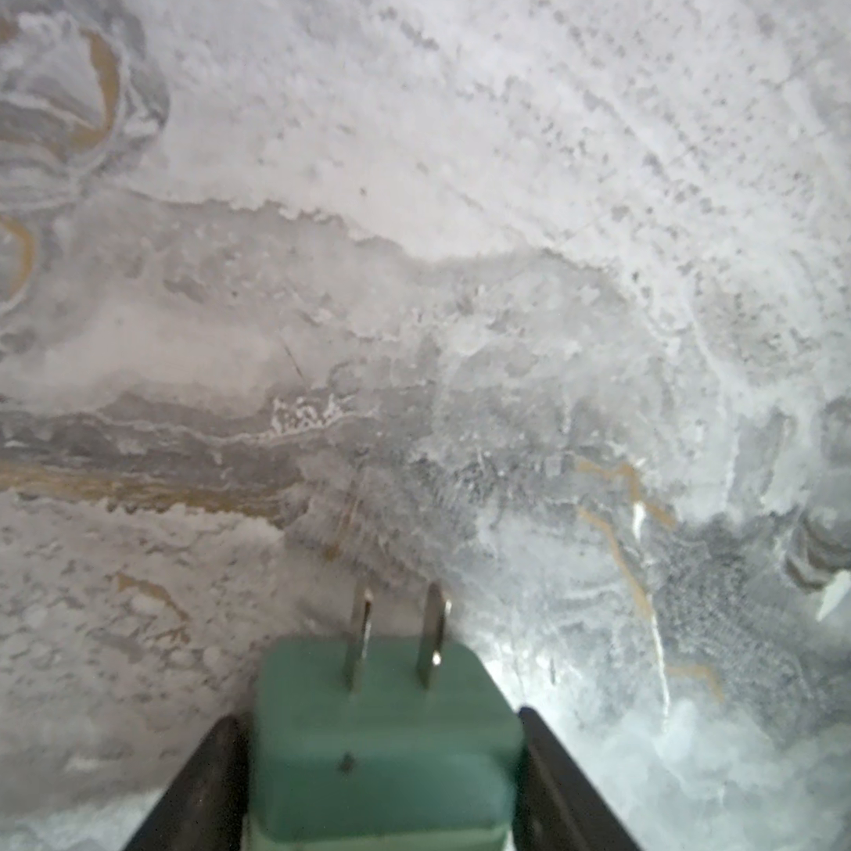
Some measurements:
### How far away from the fingertips is the mint green plug @ x=375, y=767?
2.2 centimeters.

